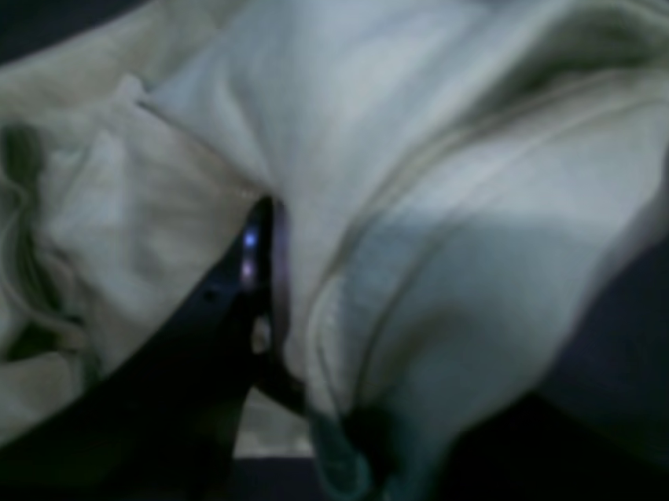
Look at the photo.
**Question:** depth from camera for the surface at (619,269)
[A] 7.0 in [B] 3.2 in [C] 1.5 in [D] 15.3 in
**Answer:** A

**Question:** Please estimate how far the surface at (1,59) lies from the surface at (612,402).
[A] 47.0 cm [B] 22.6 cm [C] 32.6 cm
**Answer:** C

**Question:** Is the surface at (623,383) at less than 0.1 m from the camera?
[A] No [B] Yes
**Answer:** A

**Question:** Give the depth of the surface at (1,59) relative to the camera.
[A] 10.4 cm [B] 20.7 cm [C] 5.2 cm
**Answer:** B

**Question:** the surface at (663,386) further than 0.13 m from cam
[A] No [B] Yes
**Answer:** B

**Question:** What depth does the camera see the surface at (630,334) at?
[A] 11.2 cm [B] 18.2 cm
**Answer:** B

